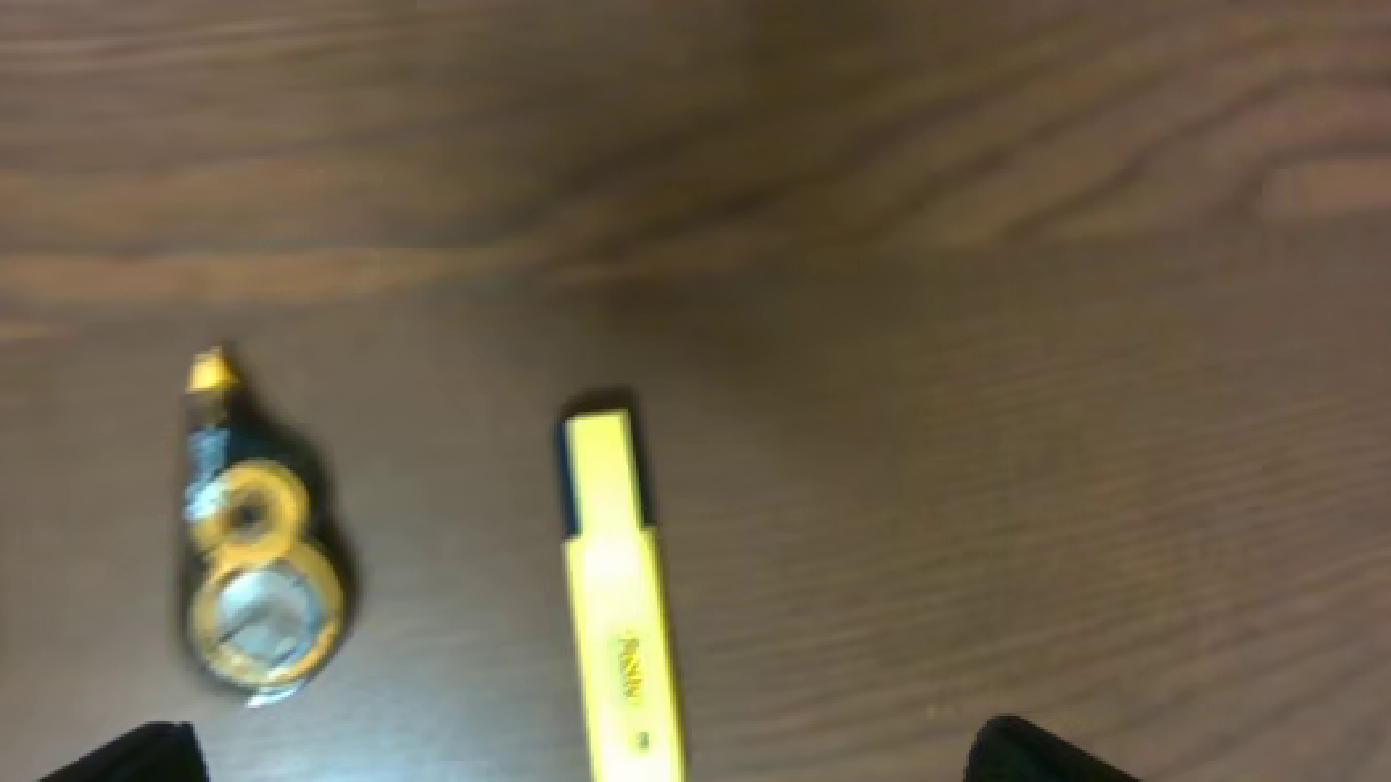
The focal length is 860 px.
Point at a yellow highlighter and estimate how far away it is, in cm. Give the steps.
Pixel: (629, 698)
Edge pixels: (574, 620), (663, 609)
Span in the image = √((663 − 574)² + (620 − 609)²) = 90 px
True span ≈ 2.5 cm
Distance from the camera = focal length × true span / span in the image = 860 × 2.5 / 90 = 23.9 cm
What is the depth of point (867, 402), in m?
0.26
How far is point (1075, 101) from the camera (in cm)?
26.5
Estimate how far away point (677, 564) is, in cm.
25.4
